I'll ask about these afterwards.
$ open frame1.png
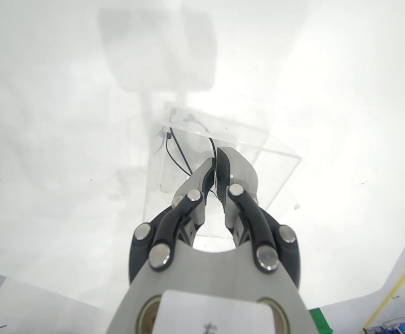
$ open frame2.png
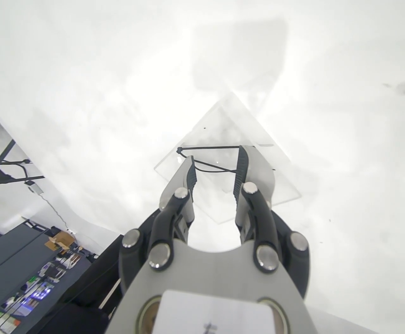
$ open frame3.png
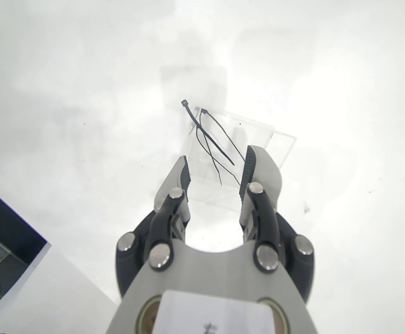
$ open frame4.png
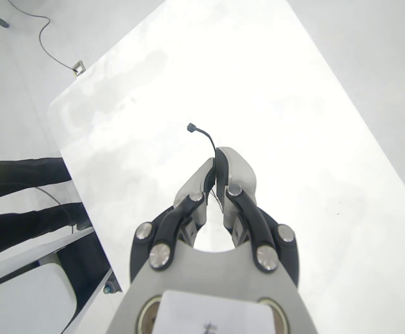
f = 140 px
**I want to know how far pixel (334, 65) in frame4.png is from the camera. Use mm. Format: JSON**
{"answer_mm": 787}

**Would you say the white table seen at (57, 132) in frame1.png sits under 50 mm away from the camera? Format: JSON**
{"answer": false}

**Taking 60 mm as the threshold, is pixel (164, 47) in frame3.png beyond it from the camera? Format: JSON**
{"answer": true}

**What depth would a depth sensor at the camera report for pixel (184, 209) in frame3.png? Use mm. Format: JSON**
{"answer_mm": 79}

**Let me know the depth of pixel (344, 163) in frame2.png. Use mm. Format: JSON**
{"answer_mm": 123}

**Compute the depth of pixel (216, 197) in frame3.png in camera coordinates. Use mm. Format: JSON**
{"answer_mm": 194}

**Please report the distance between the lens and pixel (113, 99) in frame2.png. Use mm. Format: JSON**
{"answer_mm": 155}

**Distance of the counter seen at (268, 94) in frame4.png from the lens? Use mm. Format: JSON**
{"answer_mm": 253}

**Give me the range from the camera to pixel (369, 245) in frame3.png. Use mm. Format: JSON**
{"answer_mm": 214}

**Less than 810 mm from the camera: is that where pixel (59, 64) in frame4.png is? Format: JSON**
{"answer": false}

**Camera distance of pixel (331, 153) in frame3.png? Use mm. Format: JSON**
{"answer_mm": 167}

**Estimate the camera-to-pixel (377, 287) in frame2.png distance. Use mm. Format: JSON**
{"answer_mm": 199}

